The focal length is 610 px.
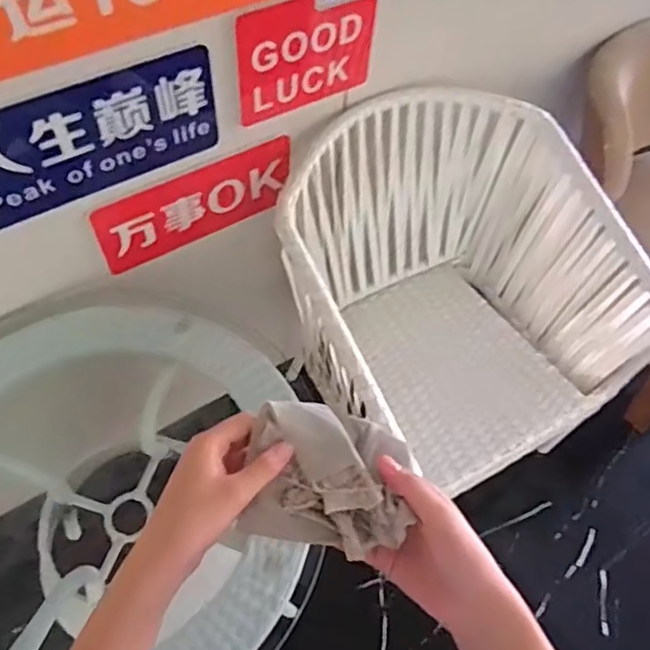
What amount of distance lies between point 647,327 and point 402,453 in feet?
2.823

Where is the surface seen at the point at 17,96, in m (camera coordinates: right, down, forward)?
(-0.361, -0.269, 0.716)

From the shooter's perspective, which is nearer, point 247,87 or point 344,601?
point 247,87

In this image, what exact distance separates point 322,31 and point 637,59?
2.857ft

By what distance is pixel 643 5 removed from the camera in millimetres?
1242

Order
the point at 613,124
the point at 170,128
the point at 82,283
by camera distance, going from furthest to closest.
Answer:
1. the point at 613,124
2. the point at 82,283
3. the point at 170,128

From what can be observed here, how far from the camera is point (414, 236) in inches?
51.25

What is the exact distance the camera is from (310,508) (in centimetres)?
41.5

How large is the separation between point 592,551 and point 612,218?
34.31 inches

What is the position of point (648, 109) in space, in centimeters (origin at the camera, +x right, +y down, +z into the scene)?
(78.3, -52.1, 147.7)

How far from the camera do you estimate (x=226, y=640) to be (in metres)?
0.748

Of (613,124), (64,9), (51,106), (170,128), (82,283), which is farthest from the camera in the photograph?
(613,124)

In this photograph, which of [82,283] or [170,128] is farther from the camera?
[82,283]

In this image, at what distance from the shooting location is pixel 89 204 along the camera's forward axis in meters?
0.900

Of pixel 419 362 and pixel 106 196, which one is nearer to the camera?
pixel 106 196

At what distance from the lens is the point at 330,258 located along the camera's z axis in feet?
3.944

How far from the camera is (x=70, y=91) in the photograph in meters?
0.747

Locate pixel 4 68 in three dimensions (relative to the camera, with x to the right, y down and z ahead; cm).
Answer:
(-36.0, -28.8, 68.5)

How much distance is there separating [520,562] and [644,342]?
2.247 ft

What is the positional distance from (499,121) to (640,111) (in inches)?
22.32

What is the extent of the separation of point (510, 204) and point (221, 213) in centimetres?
60.8

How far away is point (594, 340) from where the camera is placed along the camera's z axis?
1.236 m

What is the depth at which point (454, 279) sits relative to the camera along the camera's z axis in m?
1.366
